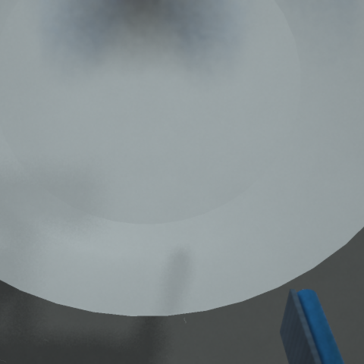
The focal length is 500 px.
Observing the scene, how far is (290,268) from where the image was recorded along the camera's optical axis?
27.9 centimetres

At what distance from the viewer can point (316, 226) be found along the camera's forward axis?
10.60 inches

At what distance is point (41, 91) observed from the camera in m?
0.231

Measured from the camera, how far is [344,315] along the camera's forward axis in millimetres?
337

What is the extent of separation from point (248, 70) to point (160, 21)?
0.155 feet

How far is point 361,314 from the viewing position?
0.337 metres

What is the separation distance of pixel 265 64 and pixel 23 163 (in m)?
0.130

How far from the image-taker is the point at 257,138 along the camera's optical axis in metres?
0.253

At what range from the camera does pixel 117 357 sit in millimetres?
350

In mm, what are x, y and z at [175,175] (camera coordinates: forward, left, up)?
(262, 3, 3)

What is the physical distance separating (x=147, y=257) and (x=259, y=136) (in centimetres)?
9.4

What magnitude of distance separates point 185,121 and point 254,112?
0.034m

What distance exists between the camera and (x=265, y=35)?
0.224 metres

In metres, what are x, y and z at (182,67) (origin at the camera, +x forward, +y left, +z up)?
(0.229, 0.000, 0.053)
